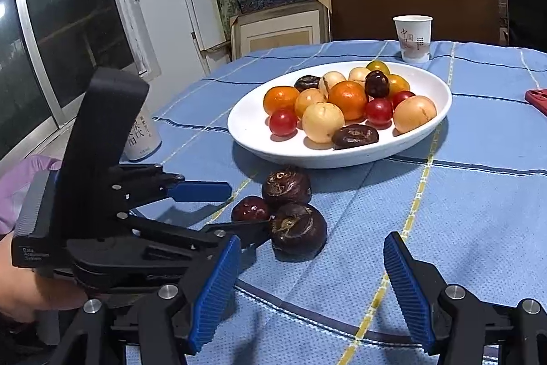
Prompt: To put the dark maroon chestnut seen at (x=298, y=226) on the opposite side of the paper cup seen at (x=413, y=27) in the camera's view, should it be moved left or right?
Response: right

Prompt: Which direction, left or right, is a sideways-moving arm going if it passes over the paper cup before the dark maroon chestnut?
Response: left

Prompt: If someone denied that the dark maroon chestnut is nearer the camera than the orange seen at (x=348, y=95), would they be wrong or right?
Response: wrong

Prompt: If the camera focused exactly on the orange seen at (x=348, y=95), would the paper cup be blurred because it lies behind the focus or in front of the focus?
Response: behind the focus

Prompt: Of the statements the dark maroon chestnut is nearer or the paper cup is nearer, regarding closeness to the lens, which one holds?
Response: the dark maroon chestnut is nearer

